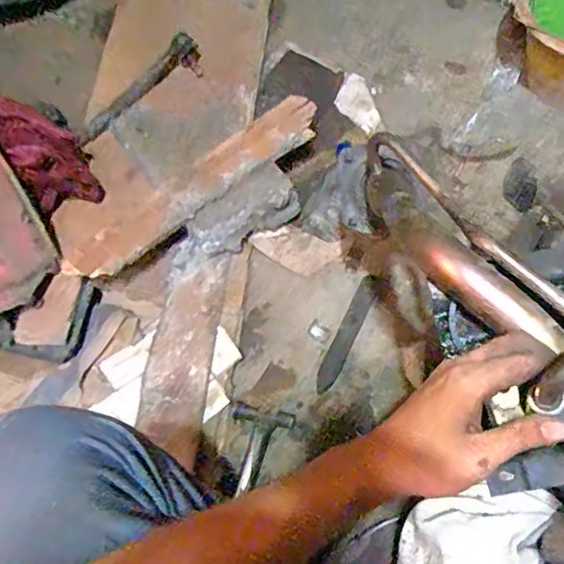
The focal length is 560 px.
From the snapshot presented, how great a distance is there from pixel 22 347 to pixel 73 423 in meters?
0.535

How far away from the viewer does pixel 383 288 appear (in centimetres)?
85.7

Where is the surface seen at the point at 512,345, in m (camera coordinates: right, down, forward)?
(0.148, 0.041, 0.331)

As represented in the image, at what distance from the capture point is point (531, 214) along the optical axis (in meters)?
0.879

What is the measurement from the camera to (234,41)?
104.0cm

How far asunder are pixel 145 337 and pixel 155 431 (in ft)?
0.485

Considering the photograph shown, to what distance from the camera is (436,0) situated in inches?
40.21

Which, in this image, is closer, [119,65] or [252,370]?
[252,370]

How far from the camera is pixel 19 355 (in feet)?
2.865

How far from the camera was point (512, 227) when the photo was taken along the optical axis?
34.60 inches

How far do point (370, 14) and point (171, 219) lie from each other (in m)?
0.570

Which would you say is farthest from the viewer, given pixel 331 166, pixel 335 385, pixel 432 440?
pixel 331 166

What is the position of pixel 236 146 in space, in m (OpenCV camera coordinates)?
(-0.051, -0.179, 0.828)

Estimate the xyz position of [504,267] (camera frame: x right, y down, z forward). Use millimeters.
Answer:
(175, -10, 413)

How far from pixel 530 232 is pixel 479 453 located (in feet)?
2.169

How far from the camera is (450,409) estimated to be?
32.1 centimetres

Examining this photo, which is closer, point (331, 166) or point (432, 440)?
point (432, 440)

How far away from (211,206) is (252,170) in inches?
3.02

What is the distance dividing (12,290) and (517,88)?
831 millimetres

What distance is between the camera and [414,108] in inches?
39.10

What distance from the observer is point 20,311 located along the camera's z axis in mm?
855

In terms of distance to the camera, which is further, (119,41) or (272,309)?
(119,41)

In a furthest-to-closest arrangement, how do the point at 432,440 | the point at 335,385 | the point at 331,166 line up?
the point at 331,166, the point at 335,385, the point at 432,440
